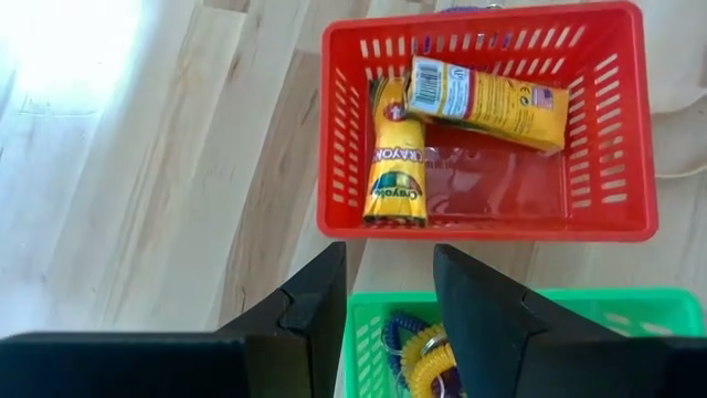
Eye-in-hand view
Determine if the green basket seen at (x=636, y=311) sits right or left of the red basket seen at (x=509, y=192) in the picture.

right

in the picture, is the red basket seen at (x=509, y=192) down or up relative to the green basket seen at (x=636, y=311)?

up

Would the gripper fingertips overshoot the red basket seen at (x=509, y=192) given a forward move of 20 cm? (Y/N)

Y

